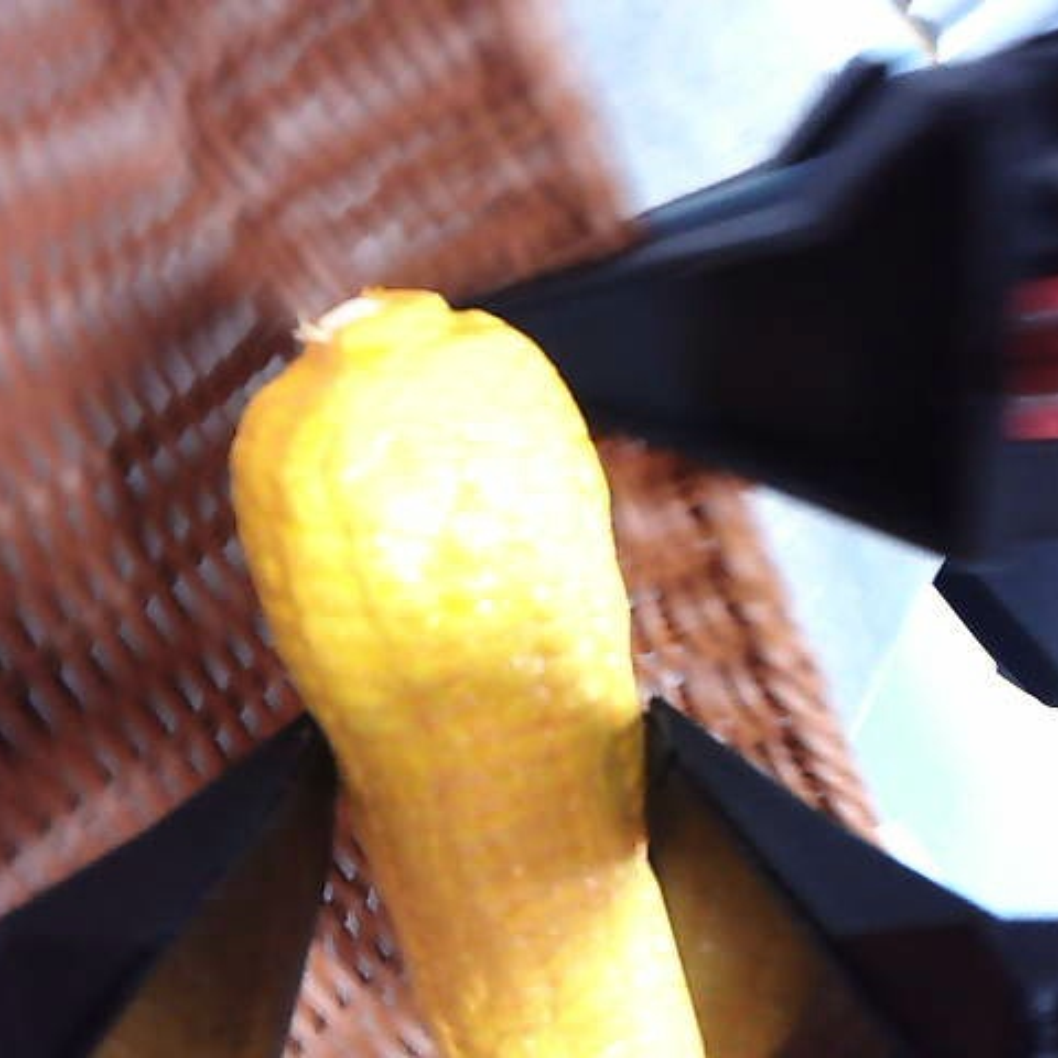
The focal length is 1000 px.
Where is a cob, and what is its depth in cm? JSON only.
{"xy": [450, 664], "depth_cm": 14.6}
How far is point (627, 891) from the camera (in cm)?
16.6
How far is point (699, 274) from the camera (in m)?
0.17
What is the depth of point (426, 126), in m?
0.22
